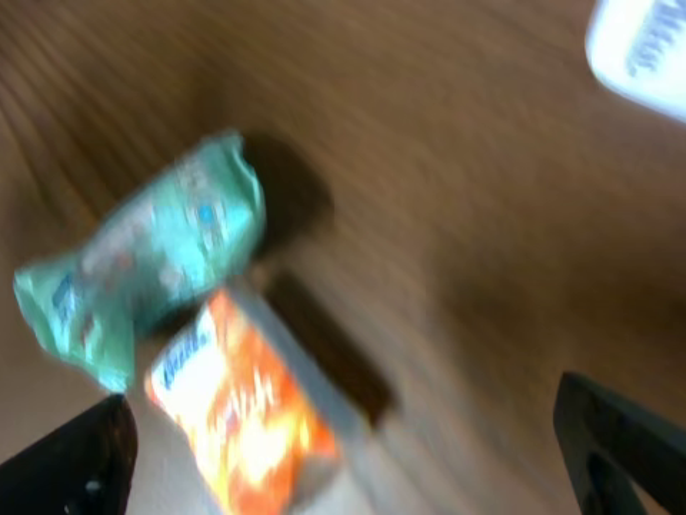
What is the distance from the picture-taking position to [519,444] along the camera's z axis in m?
0.158

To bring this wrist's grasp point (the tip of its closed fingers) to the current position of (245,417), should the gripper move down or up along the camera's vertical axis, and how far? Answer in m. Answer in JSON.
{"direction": "down", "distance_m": 0.020}

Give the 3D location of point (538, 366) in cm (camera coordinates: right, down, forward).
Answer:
(6.7, 3.7, 16.0)

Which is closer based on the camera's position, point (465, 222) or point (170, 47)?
point (465, 222)

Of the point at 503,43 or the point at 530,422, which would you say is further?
the point at 503,43

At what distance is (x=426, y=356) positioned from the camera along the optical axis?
0.172 meters

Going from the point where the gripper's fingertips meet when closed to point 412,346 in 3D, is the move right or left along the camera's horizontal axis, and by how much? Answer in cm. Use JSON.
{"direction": "right", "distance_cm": 2.9}

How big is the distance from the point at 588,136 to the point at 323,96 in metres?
0.106

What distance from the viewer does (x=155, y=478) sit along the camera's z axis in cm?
19.9

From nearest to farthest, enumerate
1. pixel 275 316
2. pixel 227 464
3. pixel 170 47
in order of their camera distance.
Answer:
1. pixel 227 464
2. pixel 275 316
3. pixel 170 47

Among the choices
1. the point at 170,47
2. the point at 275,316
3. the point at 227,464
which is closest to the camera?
the point at 227,464

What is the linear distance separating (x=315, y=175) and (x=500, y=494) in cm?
13.8

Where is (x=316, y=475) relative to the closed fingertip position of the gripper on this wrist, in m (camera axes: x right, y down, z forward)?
(-0.006, 0.041, 0.065)

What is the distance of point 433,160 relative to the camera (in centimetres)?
18.3

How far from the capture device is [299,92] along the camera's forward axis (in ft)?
0.681

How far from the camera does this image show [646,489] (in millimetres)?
69

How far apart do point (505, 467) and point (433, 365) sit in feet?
0.132

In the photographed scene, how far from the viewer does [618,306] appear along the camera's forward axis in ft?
0.511

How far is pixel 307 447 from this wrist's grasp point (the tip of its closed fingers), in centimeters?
6.5

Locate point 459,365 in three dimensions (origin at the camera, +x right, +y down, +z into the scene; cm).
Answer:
(4.2, 3.9, 16.8)

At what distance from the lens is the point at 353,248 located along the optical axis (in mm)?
188

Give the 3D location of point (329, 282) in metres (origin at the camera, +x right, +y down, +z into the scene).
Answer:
(-0.006, 0.010, 0.188)

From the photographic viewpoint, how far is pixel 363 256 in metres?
0.186

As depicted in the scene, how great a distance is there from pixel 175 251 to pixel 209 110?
8.7 cm

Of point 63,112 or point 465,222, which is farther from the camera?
point 63,112

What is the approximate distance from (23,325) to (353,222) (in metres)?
0.186

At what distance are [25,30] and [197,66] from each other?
0.458ft
